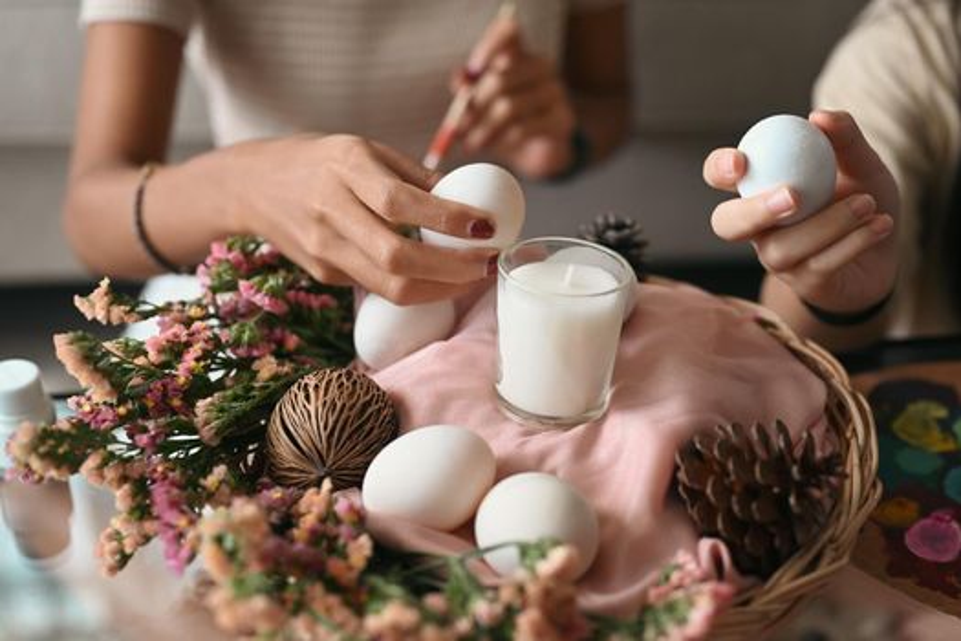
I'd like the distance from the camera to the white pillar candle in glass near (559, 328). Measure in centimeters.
Estimated at 64.8 centimeters.

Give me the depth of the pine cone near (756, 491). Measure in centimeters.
Maybe 61.5 centimeters.

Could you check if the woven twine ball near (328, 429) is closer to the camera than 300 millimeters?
No

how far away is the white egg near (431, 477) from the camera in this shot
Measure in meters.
The depth is 0.621 meters.

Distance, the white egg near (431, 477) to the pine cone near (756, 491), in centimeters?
Estimated: 13.0 centimeters.

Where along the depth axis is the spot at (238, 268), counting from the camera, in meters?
I'd say 0.728 meters.

